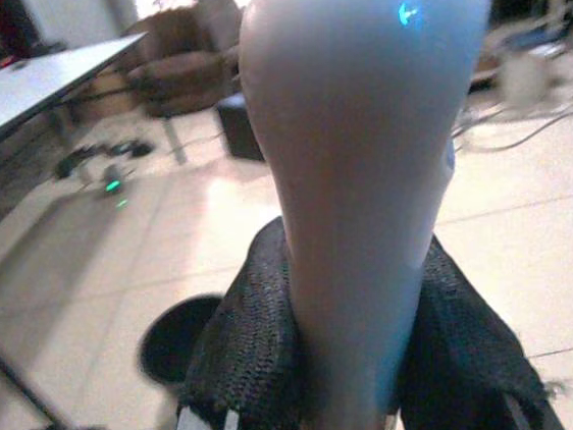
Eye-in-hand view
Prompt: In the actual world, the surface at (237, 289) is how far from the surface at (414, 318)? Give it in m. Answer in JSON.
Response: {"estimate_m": 0.028}

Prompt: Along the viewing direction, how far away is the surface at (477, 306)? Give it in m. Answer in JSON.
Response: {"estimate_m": 0.063}

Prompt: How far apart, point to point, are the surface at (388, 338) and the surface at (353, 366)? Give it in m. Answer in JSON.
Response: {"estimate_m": 0.007}

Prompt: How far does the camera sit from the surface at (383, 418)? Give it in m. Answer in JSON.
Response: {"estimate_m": 0.070}

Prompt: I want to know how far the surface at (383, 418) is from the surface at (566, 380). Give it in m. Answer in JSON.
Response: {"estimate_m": 0.987}

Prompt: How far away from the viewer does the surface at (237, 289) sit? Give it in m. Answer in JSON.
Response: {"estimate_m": 0.066}

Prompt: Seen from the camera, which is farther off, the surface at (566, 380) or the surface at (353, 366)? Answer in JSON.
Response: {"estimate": "surface at (566, 380)"}

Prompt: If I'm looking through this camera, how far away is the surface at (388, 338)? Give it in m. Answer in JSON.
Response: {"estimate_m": 0.060}

